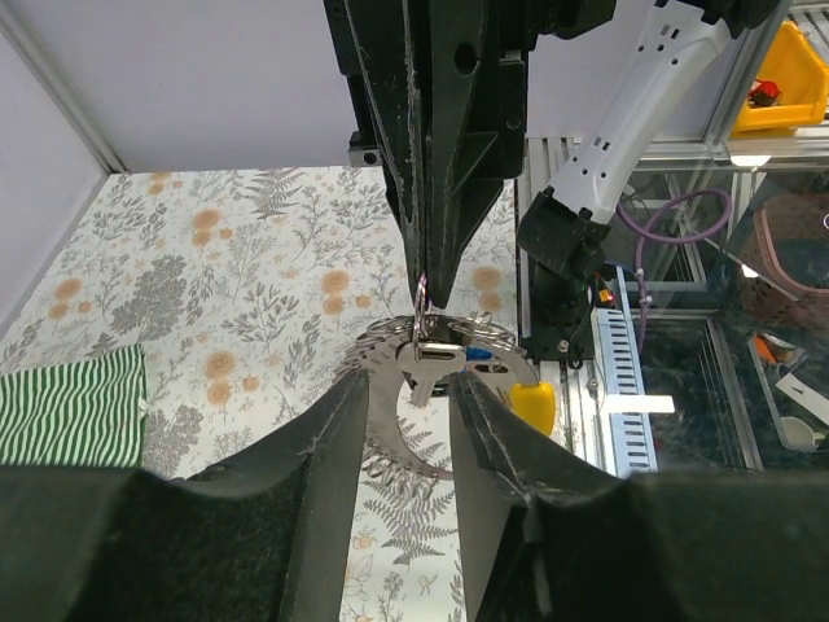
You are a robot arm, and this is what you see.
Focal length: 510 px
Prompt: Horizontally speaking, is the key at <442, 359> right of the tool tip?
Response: yes

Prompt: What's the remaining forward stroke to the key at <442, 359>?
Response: Approx. 2.4 centimeters.

